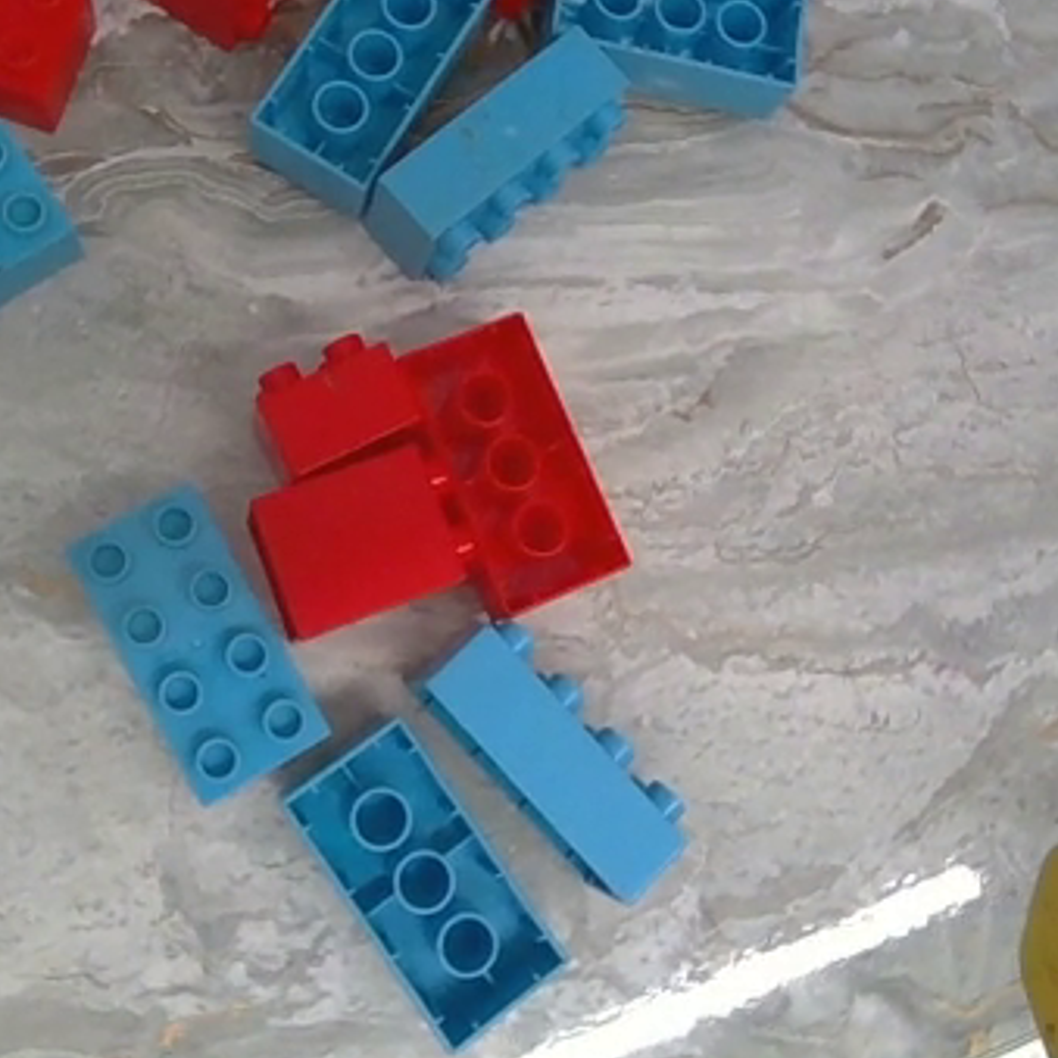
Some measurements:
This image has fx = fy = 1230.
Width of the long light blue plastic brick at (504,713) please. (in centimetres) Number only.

2.2

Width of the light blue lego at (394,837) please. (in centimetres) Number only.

3.1

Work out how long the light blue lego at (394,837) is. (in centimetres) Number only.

6.4

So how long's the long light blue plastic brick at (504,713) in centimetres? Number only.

6.3

